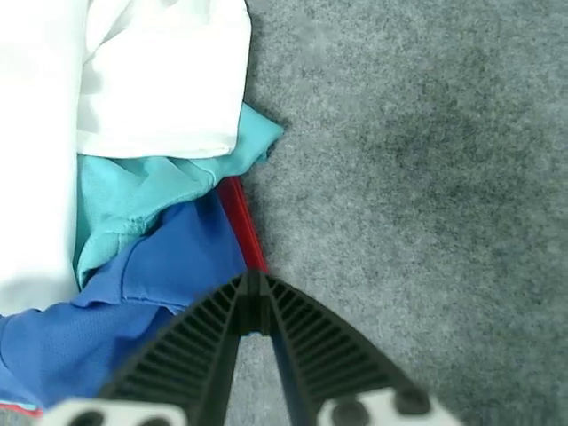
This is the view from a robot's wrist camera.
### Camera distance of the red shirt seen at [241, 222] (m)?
Maybe 0.255 meters.

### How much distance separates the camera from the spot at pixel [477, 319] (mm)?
241 millimeters, roughly.

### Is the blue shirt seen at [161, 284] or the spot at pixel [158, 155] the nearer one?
The blue shirt seen at [161, 284] is closer.

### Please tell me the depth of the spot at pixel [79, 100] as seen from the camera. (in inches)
The depth is 8.9 inches.

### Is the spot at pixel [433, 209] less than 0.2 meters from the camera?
no

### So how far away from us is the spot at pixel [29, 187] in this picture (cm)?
That's 23.9 centimeters.

